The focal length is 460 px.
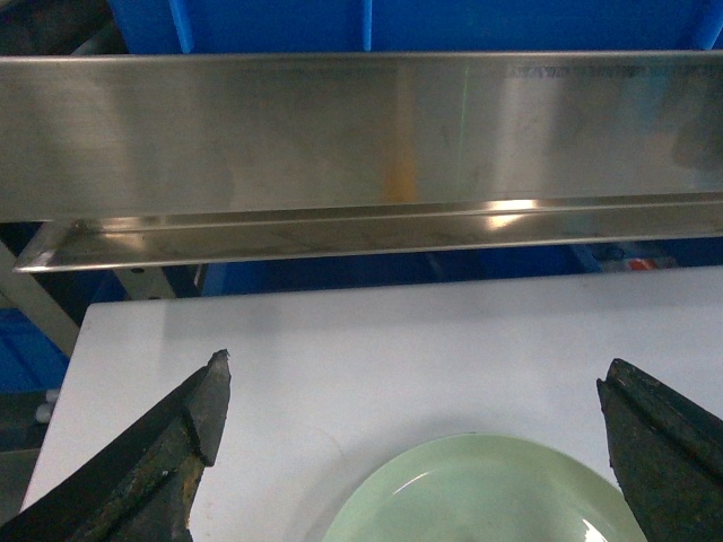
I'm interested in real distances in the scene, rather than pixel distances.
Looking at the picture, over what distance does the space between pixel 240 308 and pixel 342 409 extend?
0.10 meters

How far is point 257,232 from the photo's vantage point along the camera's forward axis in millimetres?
234

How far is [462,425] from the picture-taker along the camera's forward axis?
10.38 inches

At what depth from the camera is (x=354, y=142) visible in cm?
19.3

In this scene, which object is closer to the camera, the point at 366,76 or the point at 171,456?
the point at 171,456

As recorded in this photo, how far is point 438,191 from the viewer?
21.5 centimetres

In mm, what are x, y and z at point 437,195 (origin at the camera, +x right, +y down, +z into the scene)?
(31, -41, 216)

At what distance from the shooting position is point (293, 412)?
264mm

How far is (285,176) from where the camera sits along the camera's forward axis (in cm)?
20.1

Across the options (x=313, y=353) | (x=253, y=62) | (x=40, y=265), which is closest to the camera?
(x=253, y=62)

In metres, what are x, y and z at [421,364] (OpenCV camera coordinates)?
(0.031, 0.053, 0.288)

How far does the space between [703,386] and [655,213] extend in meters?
0.12

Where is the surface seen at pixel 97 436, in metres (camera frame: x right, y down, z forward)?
(-0.156, 0.088, 0.254)

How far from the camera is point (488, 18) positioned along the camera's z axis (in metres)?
0.17

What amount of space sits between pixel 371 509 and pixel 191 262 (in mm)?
153

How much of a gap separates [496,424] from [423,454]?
0.174 feet

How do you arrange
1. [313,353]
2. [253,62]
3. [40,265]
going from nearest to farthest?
[253,62] < [40,265] < [313,353]

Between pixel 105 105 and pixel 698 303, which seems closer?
pixel 105 105

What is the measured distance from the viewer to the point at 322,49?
0.579 ft

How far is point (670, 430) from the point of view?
0.08 m

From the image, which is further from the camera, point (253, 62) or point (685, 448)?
point (253, 62)

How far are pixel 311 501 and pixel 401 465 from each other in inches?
1.97

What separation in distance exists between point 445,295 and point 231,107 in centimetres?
19.8
